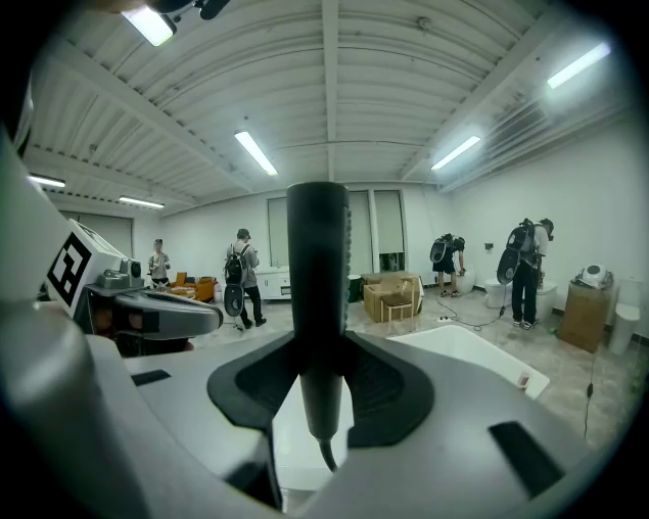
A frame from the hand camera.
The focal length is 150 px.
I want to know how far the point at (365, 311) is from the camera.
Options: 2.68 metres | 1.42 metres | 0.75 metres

2.68 metres

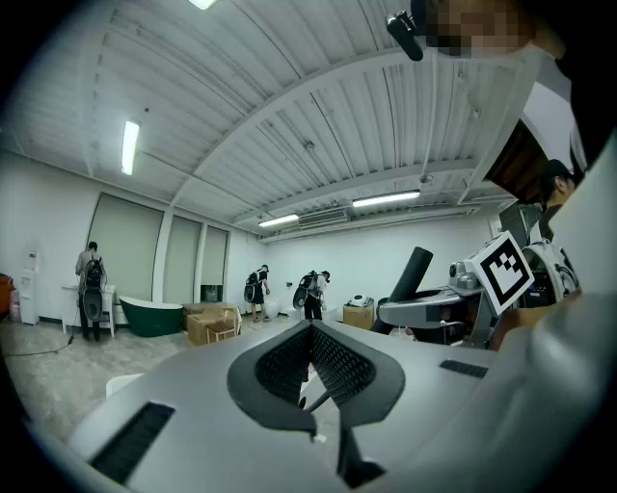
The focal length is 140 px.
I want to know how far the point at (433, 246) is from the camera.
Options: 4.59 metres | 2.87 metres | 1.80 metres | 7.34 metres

2.87 metres

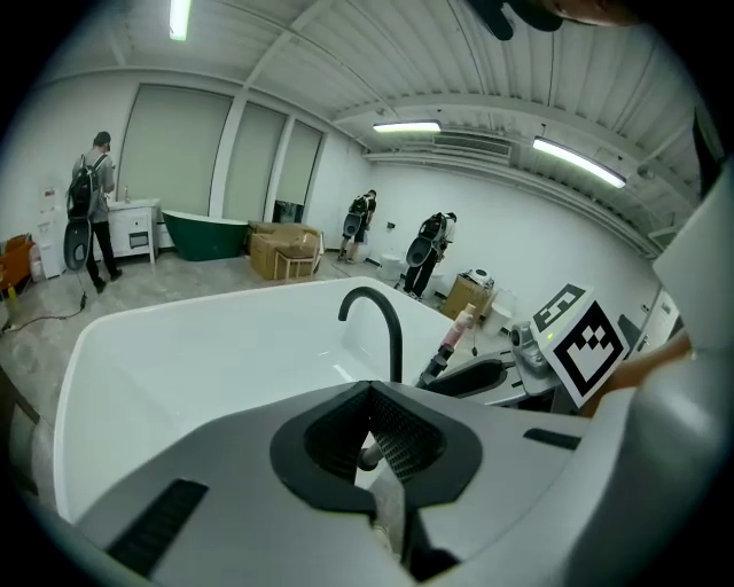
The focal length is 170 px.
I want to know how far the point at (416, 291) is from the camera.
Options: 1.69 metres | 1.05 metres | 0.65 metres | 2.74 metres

2.74 metres

